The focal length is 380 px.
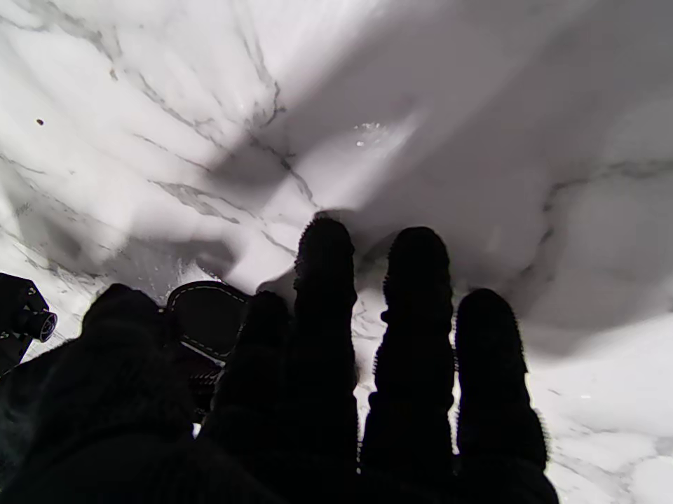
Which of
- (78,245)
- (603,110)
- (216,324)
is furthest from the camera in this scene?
(78,245)

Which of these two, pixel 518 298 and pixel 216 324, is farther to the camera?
pixel 216 324

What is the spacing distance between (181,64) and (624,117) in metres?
0.104

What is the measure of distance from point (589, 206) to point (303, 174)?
7.2 cm

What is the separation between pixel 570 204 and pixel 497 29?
4.2 cm

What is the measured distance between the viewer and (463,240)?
10.9 centimetres

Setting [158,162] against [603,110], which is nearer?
[603,110]

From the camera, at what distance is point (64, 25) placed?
0.108 metres

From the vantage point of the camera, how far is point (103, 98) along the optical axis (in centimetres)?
12.3

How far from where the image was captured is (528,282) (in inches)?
4.36

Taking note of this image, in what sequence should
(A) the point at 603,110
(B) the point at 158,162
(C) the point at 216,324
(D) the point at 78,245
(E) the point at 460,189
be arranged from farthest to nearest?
(D) the point at 78,245
(C) the point at 216,324
(B) the point at 158,162
(E) the point at 460,189
(A) the point at 603,110

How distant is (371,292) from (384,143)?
59 mm

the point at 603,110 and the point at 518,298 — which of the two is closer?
the point at 603,110

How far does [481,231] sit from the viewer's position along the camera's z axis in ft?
0.345

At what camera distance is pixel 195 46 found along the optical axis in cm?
9.8

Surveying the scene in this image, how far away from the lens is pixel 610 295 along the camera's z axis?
4.10 inches

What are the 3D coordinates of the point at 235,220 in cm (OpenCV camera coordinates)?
(-3.7, -1.2, 14.0)

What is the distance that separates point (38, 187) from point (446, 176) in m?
0.190

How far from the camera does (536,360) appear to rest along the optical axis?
13.2 centimetres

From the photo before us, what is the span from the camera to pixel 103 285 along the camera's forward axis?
0.763 ft

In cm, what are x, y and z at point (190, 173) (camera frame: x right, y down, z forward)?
(-5.1, -2.7, 13.2)

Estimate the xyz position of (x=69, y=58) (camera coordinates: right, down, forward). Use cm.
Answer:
(-8.3, -6.0, 11.6)

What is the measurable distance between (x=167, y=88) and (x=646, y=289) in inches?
5.50
